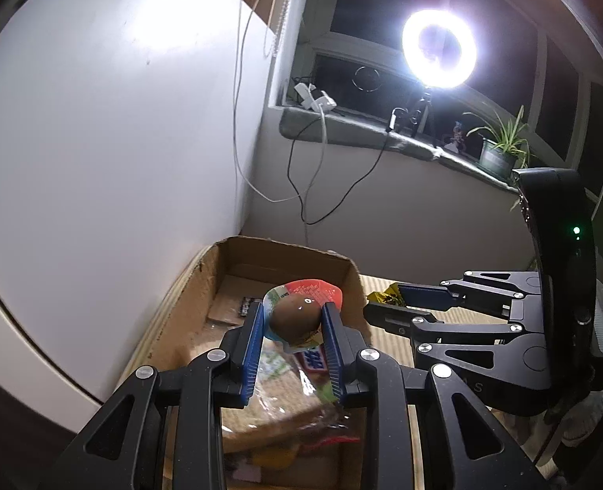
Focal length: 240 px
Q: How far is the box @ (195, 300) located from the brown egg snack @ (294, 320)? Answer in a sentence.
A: The direct distance between the box @ (195, 300) and the brown egg snack @ (294, 320) works out to 14.8 centimetres.
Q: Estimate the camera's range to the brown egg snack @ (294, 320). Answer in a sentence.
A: Looking through the camera, the brown egg snack @ (294, 320) is about 11.0 centimetres away.
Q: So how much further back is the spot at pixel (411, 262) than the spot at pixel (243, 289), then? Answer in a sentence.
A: Taking the spot at pixel (243, 289) as the reference, the spot at pixel (411, 262) is farther away by 44.7 centimetres.
